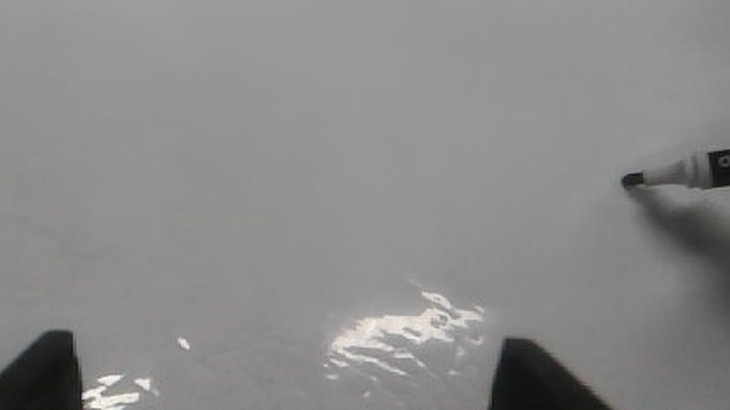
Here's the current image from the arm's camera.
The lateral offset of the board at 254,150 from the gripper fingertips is 9 millimetres to the left.
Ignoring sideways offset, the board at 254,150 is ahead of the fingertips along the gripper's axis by 142 millimetres.
